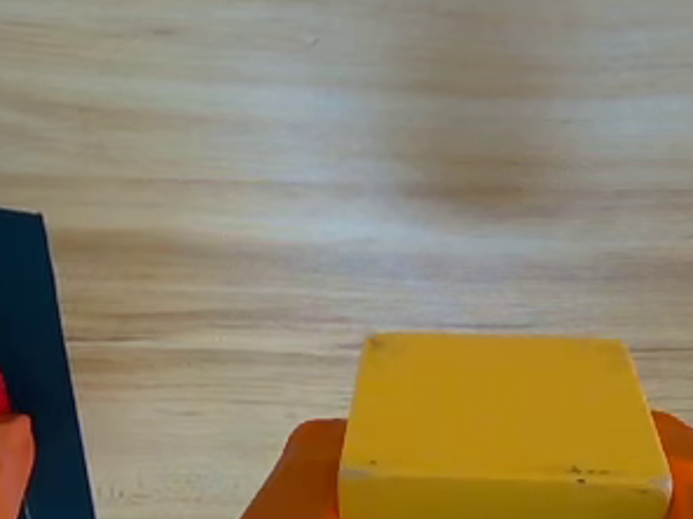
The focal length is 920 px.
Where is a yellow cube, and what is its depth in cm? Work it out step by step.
Position in the image: (506, 475)
Edge pixels: (340, 503), (666, 503)
Span in pixels = 666 - 340 = 326 px
Physical span: about 4.1 cm
Distance = focal length * physical span / span in pixels = 920 * 4.1 / 326 = 11.6 cm
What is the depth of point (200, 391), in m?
0.250
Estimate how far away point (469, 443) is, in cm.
11.9
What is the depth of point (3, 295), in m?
0.236
